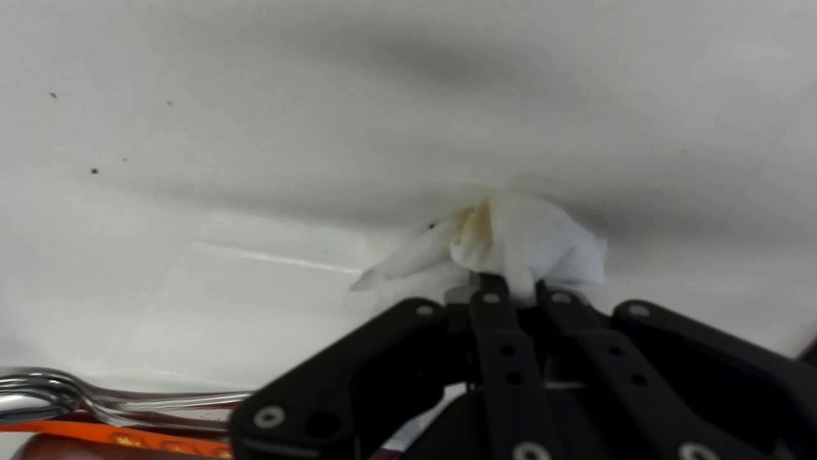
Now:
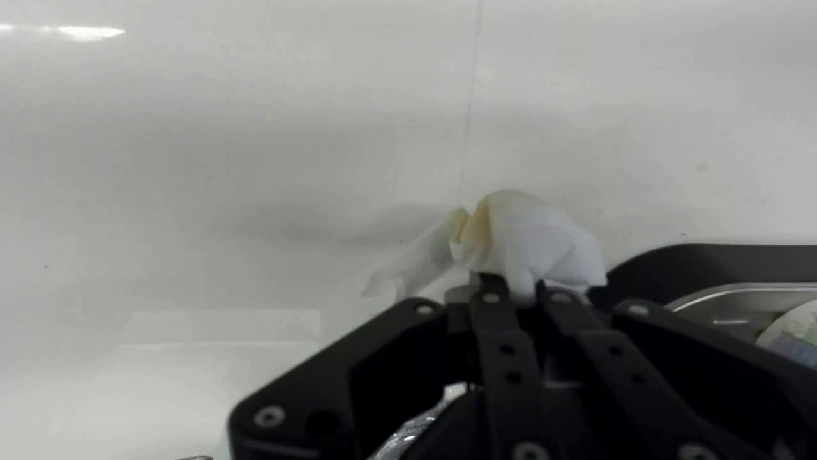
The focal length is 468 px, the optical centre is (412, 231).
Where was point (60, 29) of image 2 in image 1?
out of view
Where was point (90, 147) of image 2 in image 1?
out of view
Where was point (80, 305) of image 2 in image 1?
[206, 172]
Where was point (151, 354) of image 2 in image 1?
[281, 256]
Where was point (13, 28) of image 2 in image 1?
out of view
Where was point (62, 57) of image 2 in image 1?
out of view
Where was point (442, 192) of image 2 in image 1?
[789, 79]
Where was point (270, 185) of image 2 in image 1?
[532, 21]
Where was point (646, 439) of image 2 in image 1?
on the gripper
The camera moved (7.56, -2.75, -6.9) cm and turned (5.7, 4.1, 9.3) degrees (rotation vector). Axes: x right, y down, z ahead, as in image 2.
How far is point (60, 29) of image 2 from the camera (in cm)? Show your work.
In image 1: out of view, so can't triangulate
Estimated depth ≈ 16.4 cm
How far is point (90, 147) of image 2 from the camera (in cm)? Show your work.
In image 1: out of view, so can't triangulate
Estimated depth ≈ 18.5 cm
